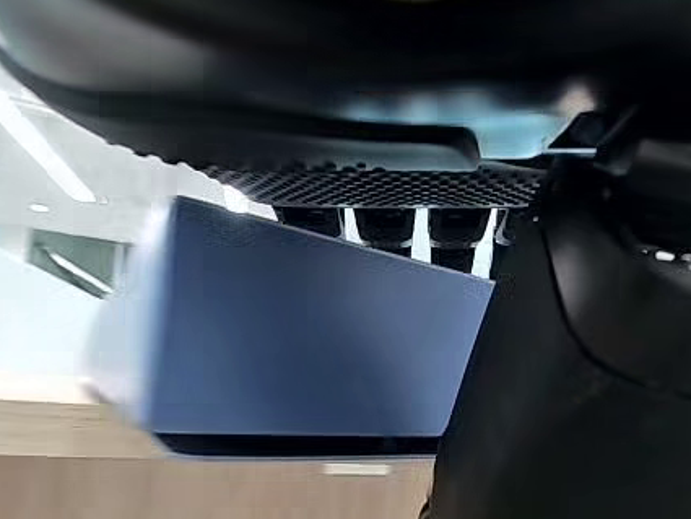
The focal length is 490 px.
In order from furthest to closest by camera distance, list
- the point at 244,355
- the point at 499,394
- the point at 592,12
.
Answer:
the point at 244,355
the point at 499,394
the point at 592,12

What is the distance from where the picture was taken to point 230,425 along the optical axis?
0.105m

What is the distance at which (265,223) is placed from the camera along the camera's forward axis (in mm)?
118

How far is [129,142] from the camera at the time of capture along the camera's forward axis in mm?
68

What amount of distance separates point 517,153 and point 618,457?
40 millimetres

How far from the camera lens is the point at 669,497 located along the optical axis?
55 millimetres

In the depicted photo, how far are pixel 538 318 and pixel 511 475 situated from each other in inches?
0.89

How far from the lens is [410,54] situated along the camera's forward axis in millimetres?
48

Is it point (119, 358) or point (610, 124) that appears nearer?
point (610, 124)

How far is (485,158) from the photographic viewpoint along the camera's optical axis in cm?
6.5

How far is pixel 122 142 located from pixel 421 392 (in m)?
0.082

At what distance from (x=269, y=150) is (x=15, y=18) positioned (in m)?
0.026

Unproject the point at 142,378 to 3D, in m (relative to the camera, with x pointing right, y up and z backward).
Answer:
(-0.040, -0.024, -0.106)

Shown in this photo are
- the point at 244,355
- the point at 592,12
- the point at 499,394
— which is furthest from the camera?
the point at 244,355

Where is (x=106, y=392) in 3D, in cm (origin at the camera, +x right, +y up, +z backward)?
(-6.3, -3.6, -14.3)

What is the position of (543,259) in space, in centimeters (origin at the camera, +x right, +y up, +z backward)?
(2.5, 0.0, -5.8)

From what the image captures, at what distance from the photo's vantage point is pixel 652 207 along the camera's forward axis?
53 millimetres

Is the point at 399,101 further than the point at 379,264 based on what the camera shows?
No

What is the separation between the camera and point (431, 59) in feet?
0.158

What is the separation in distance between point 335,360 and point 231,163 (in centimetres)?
5.7

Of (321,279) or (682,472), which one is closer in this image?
(682,472)

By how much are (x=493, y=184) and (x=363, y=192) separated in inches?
0.92

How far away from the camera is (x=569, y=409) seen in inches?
2.19
